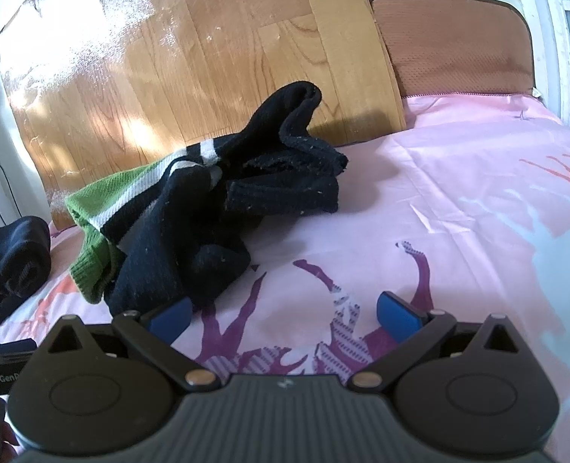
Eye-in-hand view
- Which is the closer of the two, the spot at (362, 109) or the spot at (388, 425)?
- The spot at (388, 425)
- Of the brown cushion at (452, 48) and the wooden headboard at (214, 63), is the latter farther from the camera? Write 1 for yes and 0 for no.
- 1
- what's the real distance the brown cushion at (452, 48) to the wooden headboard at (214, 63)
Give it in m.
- About 0.390 metres
